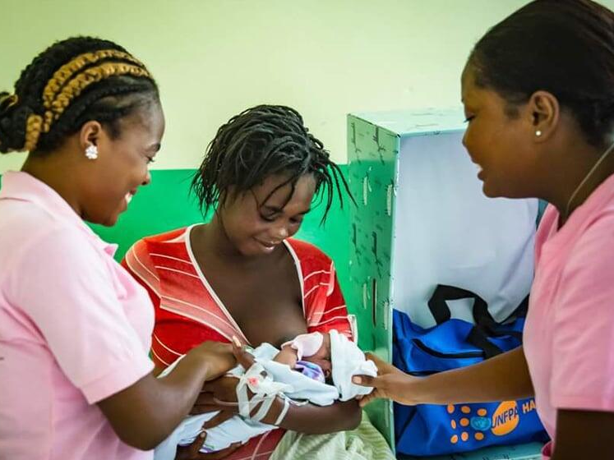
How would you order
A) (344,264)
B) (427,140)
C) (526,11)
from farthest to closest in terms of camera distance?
(344,264) → (427,140) → (526,11)

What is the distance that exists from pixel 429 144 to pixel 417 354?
0.65 m

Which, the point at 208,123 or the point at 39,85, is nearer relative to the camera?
the point at 39,85

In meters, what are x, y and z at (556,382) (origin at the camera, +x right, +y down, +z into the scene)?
(0.36, 0.22, 1.01)

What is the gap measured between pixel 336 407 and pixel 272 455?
0.21 m

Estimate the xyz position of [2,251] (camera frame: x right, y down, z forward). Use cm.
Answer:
(-46, 3, 108)

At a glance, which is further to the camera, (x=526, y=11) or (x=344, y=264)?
(x=344, y=264)

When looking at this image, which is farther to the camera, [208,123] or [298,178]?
[208,123]

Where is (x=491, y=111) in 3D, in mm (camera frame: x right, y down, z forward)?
(305, -197, 1178)

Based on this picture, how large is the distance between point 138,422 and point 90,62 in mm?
611

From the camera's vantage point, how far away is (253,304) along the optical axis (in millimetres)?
1856

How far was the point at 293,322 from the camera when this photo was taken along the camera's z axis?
74.1 inches

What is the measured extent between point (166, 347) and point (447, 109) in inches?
48.9

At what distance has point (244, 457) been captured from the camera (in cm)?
178

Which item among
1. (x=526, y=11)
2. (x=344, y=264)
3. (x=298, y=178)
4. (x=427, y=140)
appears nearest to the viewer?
(x=526, y=11)

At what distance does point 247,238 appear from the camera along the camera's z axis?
1.74 meters

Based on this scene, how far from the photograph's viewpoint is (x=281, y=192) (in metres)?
1.69

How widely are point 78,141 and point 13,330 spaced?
32cm

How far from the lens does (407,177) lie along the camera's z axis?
7.30 feet

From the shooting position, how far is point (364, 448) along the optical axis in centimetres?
206

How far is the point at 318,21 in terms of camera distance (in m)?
2.51

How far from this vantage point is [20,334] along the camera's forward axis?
110 centimetres

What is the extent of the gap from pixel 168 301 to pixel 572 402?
3.56ft
